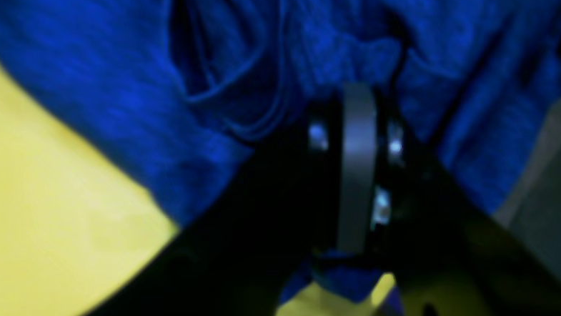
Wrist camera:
I need to know: is the spot at <112, 111> nearer the camera than the spot at <58, 162> is? True or false?
=> True.
What's the distance from my viewpoint to the spot at <76, 48>?
=> Roughly 10.8 centimeters.
How far is the spot at <76, 48> away from the spot at <112, 111>?
=> Roughly 1.8 centimeters.
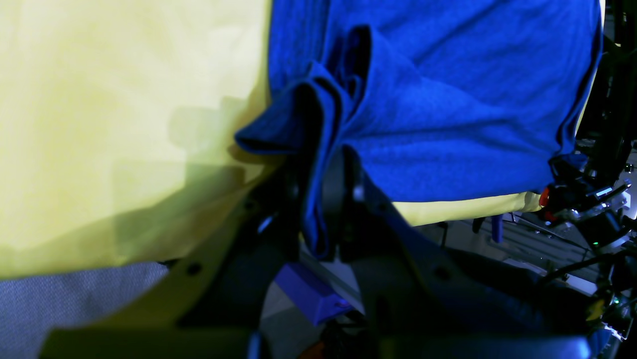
I need to know: is the spot at <61, 20> nearer the camera than the spot at <187, 227> is? True or false?
=> True.
What's the distance from my viewpoint to the spot at <33, 131>?
=> Roughly 7.3 centimeters.
How far is the spot at <167, 148> away from the spot at <61, 20>?
=> Roughly 4.2 centimeters.
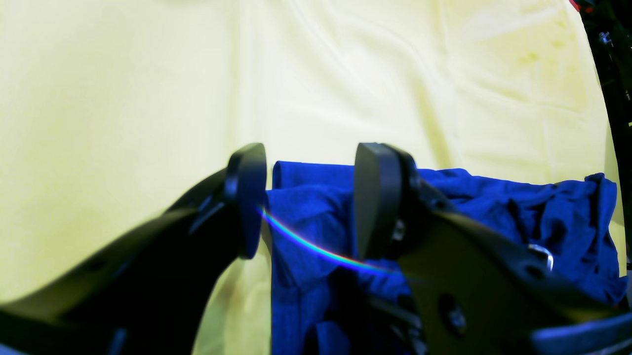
I need to know: is the spot at <423, 27> nearer the camera than the spot at <78, 178> is? True or false?
=> False.
What's the distance from my viewpoint to the spot at <479, 305>?
=> Roughly 6.1 centimeters.
How far is the spot at <78, 178> away from the spot at <90, 73>?
=> Roughly 6.9 centimeters.
